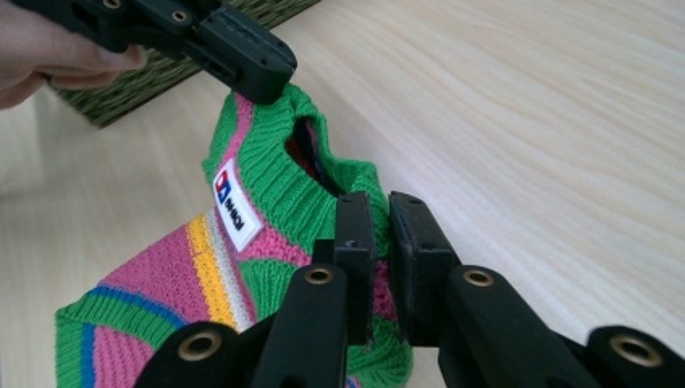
1. Checking: how far is point (634, 39) from my camera right now?
1. 25.3 cm 2. 36.2 cm
1
2. Find the distance between point (120, 146) and the camera.
1. 60.7 cm 2. 30.8 cm
2
3. From point (427, 201), how far is point (493, 42)?
1. 15.5 cm 2. 23.3 cm
1
4. From the camera's viewpoint, is point (88, 348) closer in than point (509, 26)?
1. No 2. Yes
2
5. how far apart point (634, 39) and point (228, 39)
1. 7.3 cm 2. 11.5 cm 3. 28.4 cm 4. 18.1 cm
3
6. i need the depth for point (493, 42)
1. 28.0 cm 2. 42.3 cm 3. 18.5 cm
1
